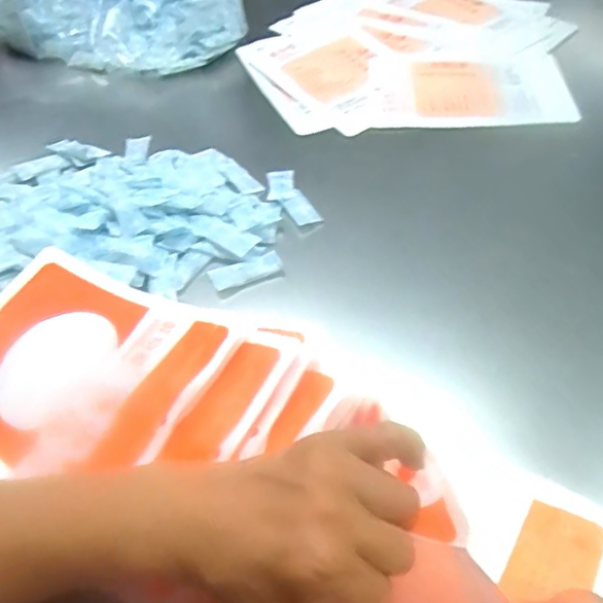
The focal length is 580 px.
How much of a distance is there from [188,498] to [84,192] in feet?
1.418

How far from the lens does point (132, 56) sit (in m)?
0.822

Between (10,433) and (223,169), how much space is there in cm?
36.2

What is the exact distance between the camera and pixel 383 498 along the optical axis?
25.2cm

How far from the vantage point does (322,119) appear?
743 mm

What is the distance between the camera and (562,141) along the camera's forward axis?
67.1cm

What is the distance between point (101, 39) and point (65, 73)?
0.085 m

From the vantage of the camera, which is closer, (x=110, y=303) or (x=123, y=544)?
(x=123, y=544)

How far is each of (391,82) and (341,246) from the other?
0.294 metres

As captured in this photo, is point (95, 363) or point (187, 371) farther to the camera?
point (95, 363)

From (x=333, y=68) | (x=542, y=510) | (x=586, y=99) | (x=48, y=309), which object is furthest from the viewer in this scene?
(x=333, y=68)

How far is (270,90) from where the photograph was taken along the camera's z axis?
2.536 feet

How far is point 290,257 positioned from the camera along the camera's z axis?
1.875ft

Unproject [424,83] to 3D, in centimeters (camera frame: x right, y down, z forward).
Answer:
(16.1, -28.6, 75.5)

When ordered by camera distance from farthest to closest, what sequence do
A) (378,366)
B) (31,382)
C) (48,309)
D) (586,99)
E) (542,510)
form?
(586,99), (378,366), (48,309), (31,382), (542,510)

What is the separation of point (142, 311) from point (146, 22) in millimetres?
639

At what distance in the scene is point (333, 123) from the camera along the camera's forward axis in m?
0.733

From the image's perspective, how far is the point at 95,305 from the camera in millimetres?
480

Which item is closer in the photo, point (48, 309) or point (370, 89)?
point (48, 309)

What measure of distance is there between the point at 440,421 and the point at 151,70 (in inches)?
24.69

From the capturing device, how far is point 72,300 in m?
0.489

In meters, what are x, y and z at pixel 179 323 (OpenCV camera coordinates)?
(-0.089, 0.016, 0.420)

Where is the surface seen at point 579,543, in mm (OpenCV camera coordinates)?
(162, 141, 334)
